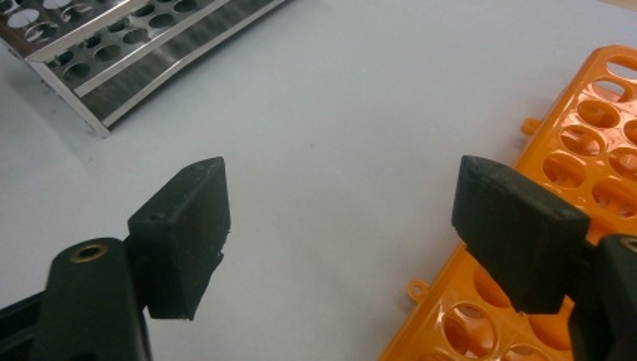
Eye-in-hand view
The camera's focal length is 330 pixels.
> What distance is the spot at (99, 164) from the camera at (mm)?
232
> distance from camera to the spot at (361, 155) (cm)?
22.3
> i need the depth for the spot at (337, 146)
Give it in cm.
22.8
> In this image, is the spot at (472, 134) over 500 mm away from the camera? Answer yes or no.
no
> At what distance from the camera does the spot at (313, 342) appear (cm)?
16.6
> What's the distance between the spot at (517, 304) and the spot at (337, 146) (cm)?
16.5
